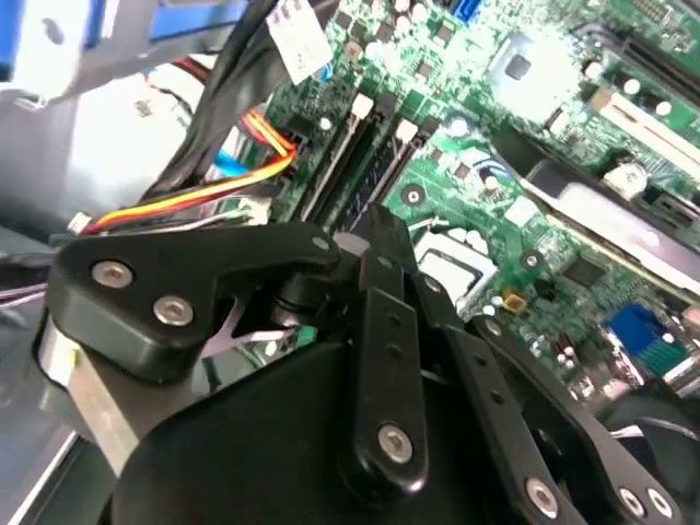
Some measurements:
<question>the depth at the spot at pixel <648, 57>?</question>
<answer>0.173 m</answer>
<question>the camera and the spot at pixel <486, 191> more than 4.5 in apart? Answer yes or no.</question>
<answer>yes</answer>
